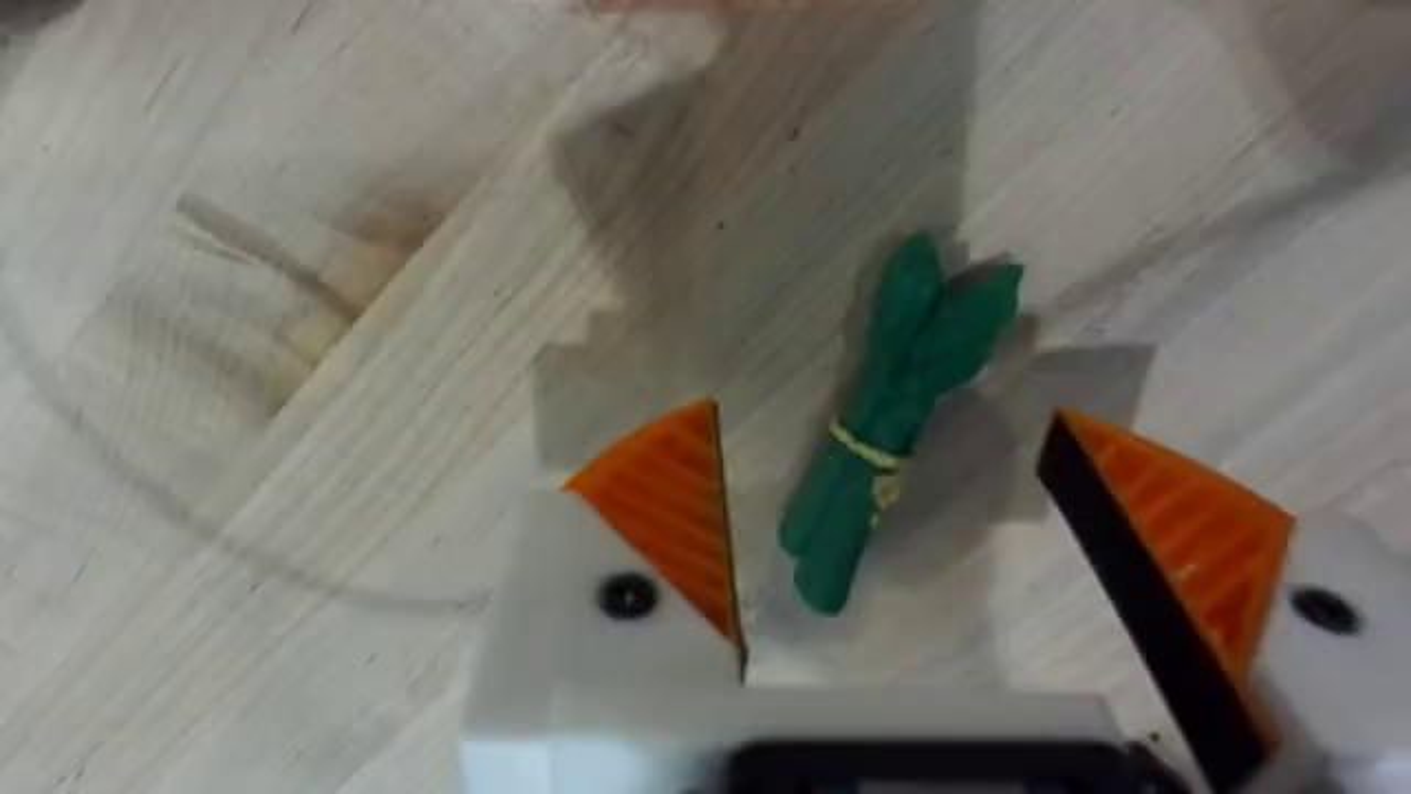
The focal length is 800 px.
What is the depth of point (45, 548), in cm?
22.1
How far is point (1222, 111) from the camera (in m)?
0.19
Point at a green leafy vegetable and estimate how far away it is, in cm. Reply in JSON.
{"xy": [894, 420], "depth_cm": 20.0}
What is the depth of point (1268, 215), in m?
0.21
